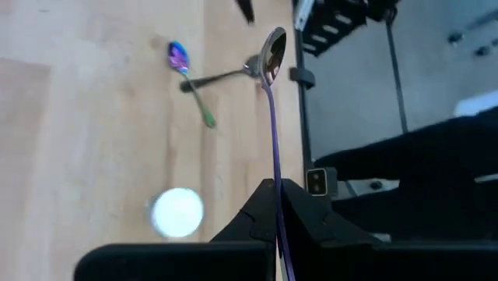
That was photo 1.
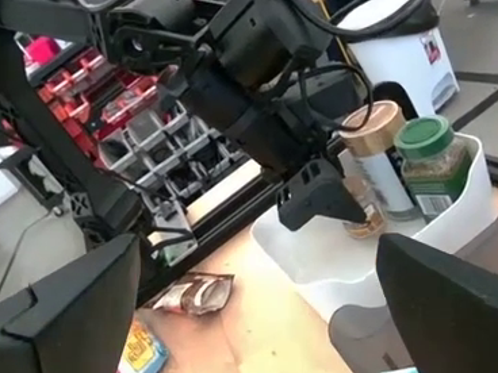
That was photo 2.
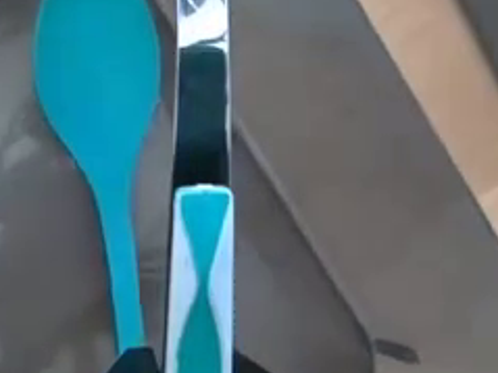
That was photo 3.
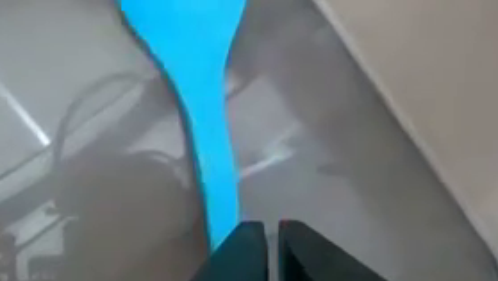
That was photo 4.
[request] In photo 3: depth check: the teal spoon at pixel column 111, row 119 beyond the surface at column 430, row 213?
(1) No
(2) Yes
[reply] 1
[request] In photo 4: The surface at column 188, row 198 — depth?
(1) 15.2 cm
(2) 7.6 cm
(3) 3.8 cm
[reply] 1
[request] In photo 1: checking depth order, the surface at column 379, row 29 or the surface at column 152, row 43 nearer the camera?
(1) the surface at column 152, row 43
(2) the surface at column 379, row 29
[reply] 1
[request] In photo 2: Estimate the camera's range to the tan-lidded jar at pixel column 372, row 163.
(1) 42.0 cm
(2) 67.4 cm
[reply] 1
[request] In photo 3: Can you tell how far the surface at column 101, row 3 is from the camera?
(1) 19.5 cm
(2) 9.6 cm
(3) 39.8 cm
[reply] 1
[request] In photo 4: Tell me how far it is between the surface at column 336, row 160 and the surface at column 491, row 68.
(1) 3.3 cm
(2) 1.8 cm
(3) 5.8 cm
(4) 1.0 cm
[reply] 3
